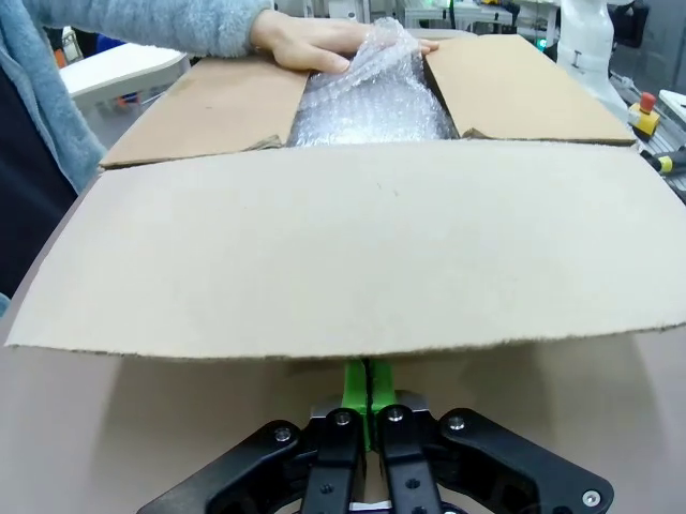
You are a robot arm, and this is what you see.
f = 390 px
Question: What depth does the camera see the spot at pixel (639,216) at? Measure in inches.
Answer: 5.6 in

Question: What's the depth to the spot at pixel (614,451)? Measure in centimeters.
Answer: 16.4 cm

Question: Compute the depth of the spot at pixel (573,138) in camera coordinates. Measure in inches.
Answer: 7.7 in

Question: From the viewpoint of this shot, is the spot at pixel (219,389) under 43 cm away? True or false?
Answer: true

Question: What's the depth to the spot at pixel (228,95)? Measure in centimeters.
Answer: 27.8 cm

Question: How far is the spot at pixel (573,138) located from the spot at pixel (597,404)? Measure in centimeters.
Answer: 16.1 cm

